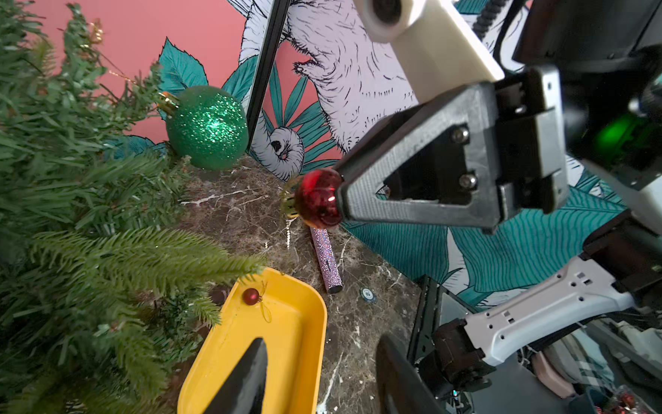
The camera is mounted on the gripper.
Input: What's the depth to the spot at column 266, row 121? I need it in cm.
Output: 83.8 centimetres.
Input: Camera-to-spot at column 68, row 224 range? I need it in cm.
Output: 14.2 centimetres.
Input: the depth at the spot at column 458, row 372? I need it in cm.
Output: 40.2 centimetres.
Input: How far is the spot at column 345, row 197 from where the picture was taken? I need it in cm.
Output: 10.2 centimetres.
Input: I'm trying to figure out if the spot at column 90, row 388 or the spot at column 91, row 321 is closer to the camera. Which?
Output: The spot at column 91, row 321.
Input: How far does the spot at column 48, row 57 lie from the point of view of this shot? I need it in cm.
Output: 12.5 centimetres.
